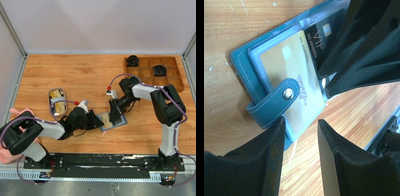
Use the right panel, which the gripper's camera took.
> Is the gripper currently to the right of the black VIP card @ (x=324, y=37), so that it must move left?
nope
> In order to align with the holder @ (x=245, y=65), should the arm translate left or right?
left
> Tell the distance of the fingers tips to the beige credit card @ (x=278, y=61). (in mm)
53 millimetres
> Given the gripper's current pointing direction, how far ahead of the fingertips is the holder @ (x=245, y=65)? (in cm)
1.8 centimetres
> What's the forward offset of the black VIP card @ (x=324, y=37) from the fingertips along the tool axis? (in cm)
8.2 centimetres
